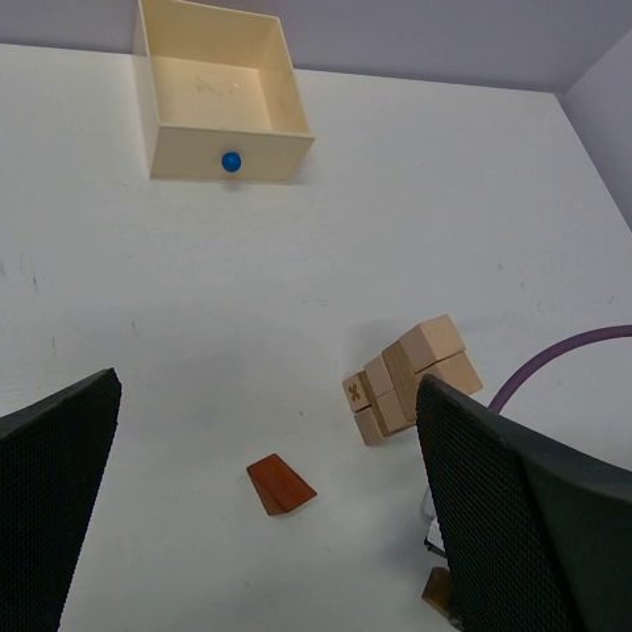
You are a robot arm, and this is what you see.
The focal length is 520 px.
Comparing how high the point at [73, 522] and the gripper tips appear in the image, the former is lower.
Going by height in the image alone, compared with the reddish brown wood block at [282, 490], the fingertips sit higher.
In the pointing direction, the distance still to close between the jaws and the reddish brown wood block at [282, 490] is 7.0 centimetres.
